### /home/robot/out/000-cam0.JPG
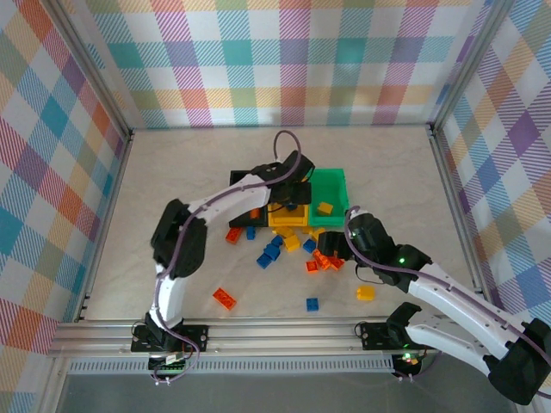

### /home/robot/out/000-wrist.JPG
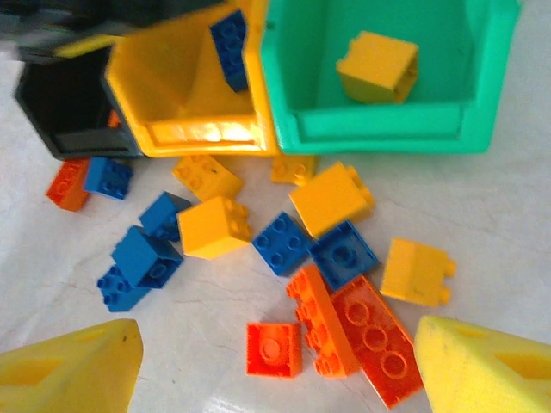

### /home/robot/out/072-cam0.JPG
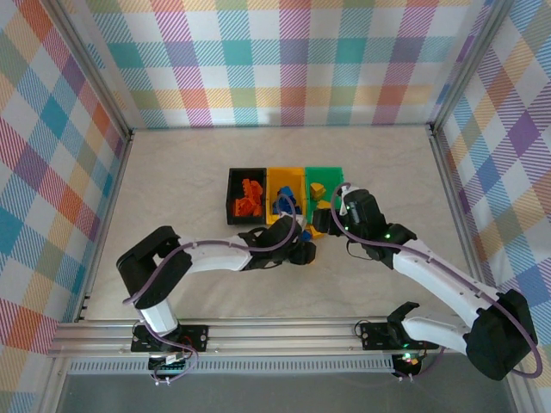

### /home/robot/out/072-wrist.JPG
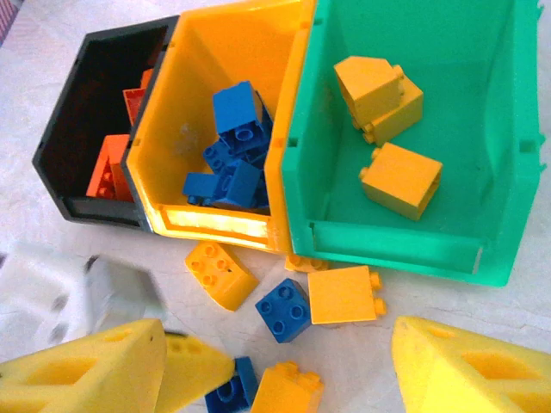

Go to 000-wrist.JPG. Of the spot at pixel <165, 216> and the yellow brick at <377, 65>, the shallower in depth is the yellow brick at <377, 65>.
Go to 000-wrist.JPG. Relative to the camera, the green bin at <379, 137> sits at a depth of 19.6 centimeters.
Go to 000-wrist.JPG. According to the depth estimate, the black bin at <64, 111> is 32.8 centimeters from the camera.
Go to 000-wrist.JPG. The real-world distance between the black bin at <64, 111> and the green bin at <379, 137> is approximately 30.0 centimeters.
